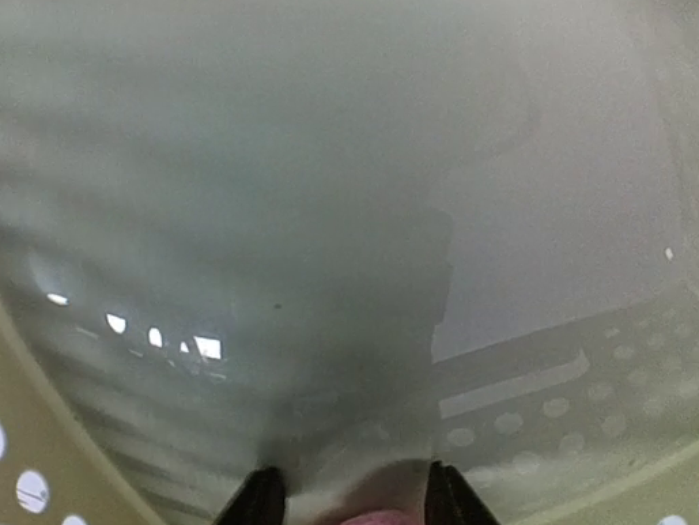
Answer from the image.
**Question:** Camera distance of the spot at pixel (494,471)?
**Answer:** 9.8 centimetres

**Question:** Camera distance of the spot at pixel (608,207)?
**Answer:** 7.7 centimetres

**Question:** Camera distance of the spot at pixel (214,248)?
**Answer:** 7.7 centimetres

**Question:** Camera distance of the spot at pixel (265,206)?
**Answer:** 7.5 centimetres

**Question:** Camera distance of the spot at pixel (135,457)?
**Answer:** 9.3 centimetres

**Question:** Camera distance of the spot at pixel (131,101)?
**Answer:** 6.6 centimetres

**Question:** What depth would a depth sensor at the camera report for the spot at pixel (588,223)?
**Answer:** 7.8 centimetres

